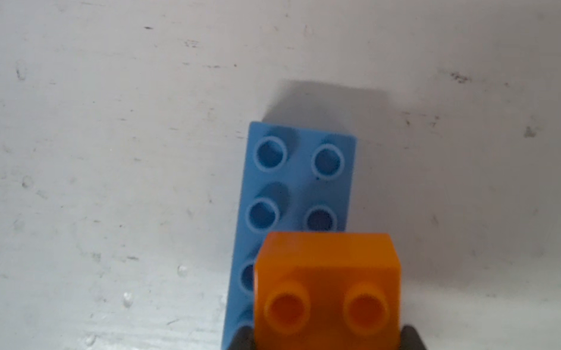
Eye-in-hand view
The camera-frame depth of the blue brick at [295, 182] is 116 millimeters.
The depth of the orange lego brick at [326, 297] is 89 millimeters.
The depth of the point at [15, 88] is 141 millimeters.
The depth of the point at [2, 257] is 149 millimeters.
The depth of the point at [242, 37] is 132 millimeters.
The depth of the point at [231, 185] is 138 millimeters.
